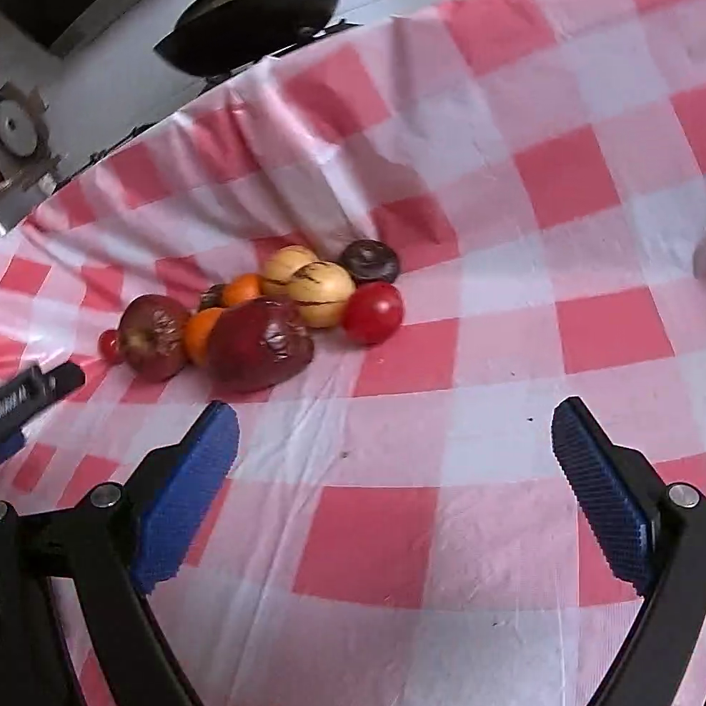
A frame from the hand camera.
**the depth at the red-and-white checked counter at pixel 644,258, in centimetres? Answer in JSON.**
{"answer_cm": 22.9}

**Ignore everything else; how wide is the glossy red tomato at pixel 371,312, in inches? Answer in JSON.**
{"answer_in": 1.6}

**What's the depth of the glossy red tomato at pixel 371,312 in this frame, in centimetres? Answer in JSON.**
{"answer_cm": 25.0}

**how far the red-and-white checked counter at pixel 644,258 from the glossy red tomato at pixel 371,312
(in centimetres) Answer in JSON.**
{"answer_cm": 16.4}

